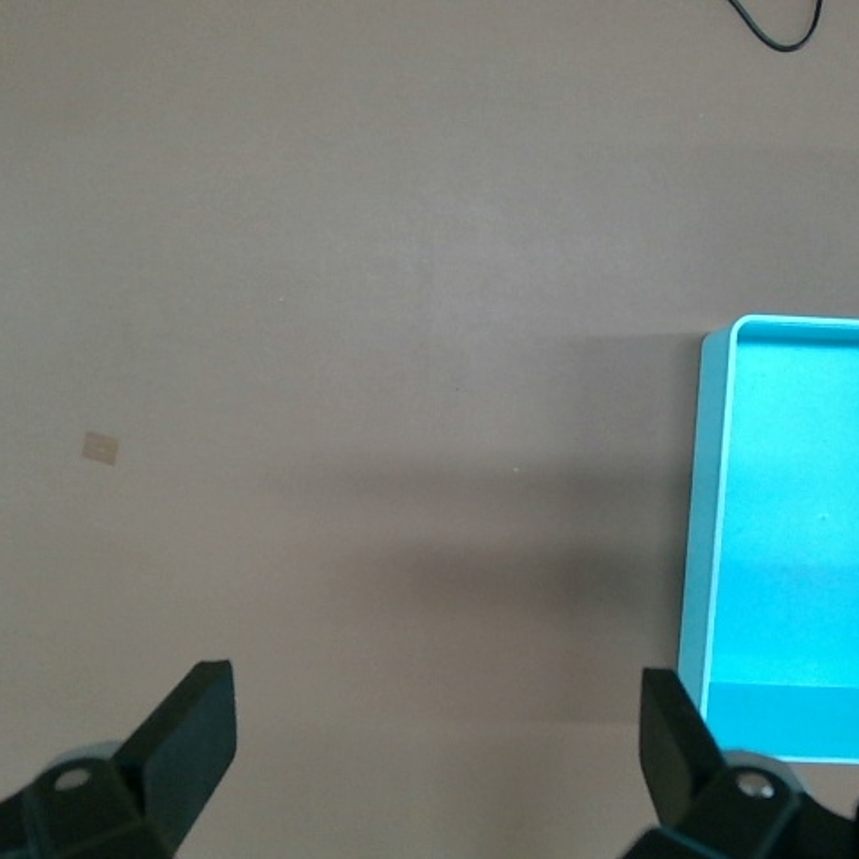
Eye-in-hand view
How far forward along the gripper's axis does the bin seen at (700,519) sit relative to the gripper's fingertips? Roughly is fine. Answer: 370 mm
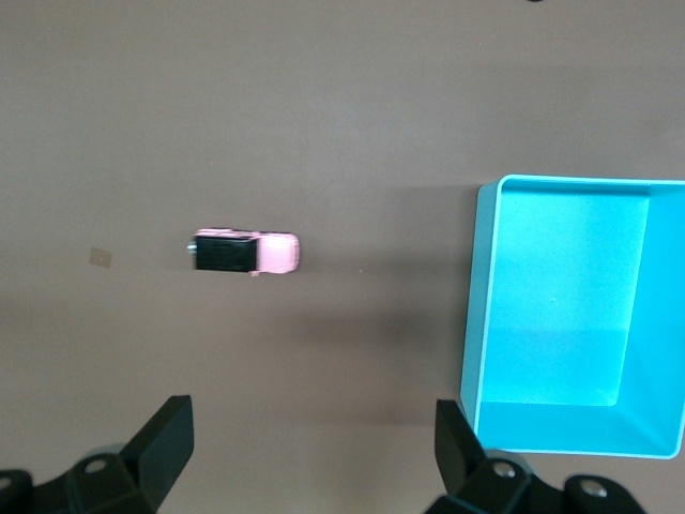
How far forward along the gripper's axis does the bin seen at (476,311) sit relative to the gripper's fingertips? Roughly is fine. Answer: 339 mm
